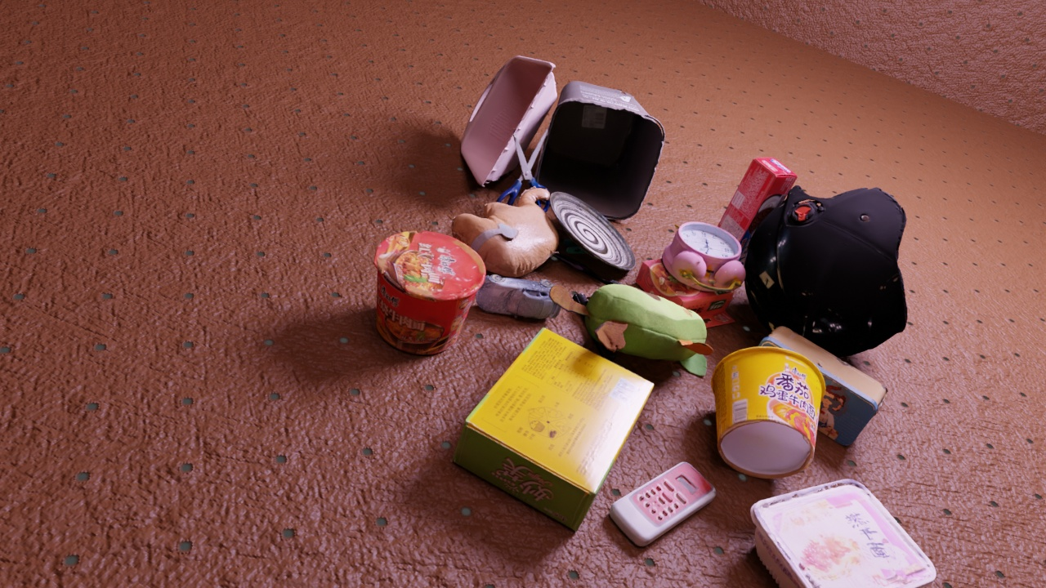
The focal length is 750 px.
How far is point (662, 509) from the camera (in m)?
0.83
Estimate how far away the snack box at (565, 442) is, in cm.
85.9
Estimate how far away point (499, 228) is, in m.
1.11
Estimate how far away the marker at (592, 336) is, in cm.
105.7
